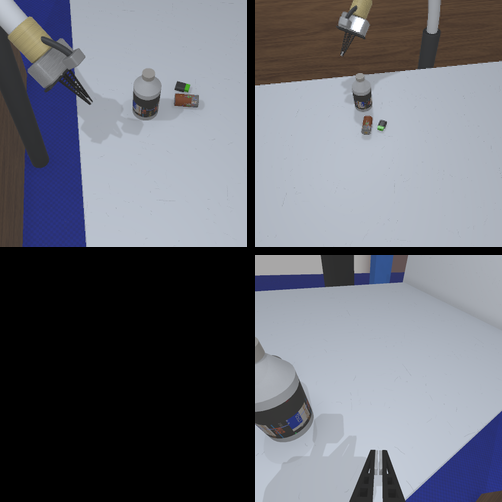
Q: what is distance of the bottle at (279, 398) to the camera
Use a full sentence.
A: The bottle at (279, 398) is at a depth of 15 cm.
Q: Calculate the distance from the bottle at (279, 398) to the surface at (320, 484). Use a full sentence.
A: Measured in 3D, the distance from the bottle at (279, 398) to the surface at (320, 484) is 12 cm.
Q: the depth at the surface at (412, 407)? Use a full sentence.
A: The surface at (412, 407) appears at a camera distance of 28 cm.
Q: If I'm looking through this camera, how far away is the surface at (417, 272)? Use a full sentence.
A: The photo places the surface at (417, 272) at a depth of 78 cm.
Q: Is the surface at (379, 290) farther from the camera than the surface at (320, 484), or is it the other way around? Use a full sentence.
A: Of the surface at (379, 290) and the surface at (320, 484), the one farther from the camera is the surface at (379, 290).
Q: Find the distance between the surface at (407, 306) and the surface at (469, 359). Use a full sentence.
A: Measured point to point, the surface at (407, 306) and the surface at (469, 359) are 35 cm apart.
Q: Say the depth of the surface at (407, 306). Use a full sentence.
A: The surface at (407, 306) has a depth from the camera of 62 cm.
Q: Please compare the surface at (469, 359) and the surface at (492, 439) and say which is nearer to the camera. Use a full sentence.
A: When the surface at (469, 359) and the surface at (492, 439) are compared by distance to the camera, the closer is the surface at (469, 359).
